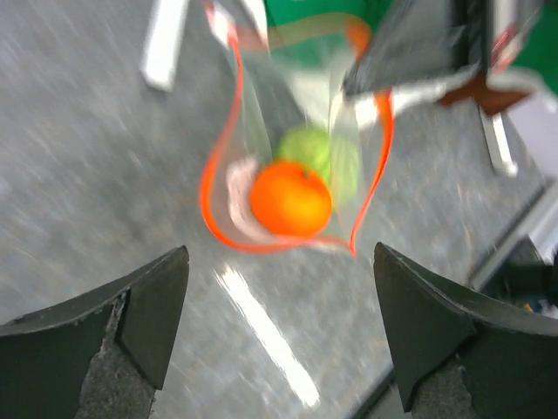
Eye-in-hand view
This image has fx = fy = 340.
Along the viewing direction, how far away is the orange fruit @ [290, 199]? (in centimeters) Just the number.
29.5

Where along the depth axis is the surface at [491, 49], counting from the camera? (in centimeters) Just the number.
18.9

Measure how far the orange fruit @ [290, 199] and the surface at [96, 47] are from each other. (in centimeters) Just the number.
27.1

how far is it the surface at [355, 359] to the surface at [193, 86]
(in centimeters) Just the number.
37.7

